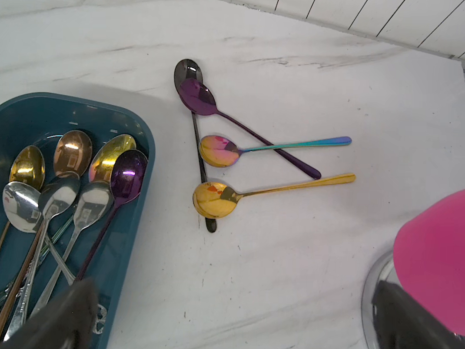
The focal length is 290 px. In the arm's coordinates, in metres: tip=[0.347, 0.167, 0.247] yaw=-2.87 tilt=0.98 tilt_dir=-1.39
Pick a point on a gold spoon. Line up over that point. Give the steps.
Gold spoon: at (217, 198)
Spot straight below the gripper: (201, 305)
Error right in the picture: about 0.011 m
Error up in the picture: about 0.095 m
Picture right, in the arm's axes = (cos(yaw), sin(yaw)) = (cos(-2.87), sin(-2.87)) = (-0.963, -0.268)
Picture up, in the arm's axes = (-sin(yaw), cos(yaw)) = (0.268, -0.963)
Move = error right * picture right + error up * picture up = 0.011 * (-0.963, -0.268) + 0.095 * (0.268, -0.963) = (0.015, -0.094) m
New position = tip + move = (0.347, 0.167) + (0.015, -0.094) = (0.362, 0.073) m
Length of the move = sqrt(0.015^2 + (-0.094)^2) = 0.095 m
Lined up to begin with (within 0.02 m)? 0.095 >= 0.02, so no
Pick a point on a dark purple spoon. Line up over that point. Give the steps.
Dark purple spoon: at (197, 98)
Spot straight below the gripper: (201, 305)
Error right in the picture: about -0.020 m
Error up in the picture: about 0.215 m
Picture right, in the arm's axes = (cos(yaw), sin(yaw)) = (cos(-2.87), sin(-2.87)) = (-0.963, -0.268)
Picture up, in the arm's axes = (-sin(yaw), cos(yaw)) = (0.268, -0.963)
Move = error right * picture right + error up * picture up = -0.020 * (-0.963, -0.268) + 0.215 * (0.268, -0.963) = (0.077, -0.202) m
New position = tip + move = (0.347, 0.167) + (0.077, -0.202) = (0.424, -0.035) m
Length of the move = sqrt(0.077^2 + (-0.202)^2) = 0.216 m
Lined up to begin with (within 0.02 m)? 0.216 >= 0.02, so no
